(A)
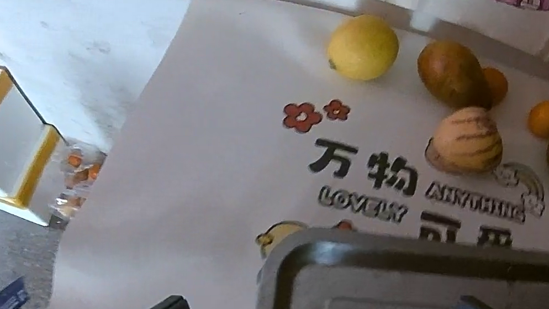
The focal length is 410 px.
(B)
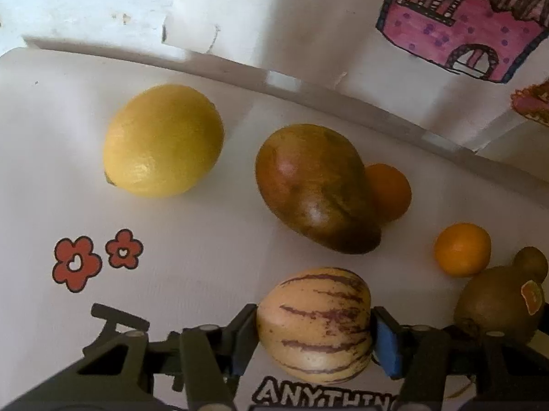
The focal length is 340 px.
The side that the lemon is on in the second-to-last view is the right.
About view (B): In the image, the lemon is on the left.
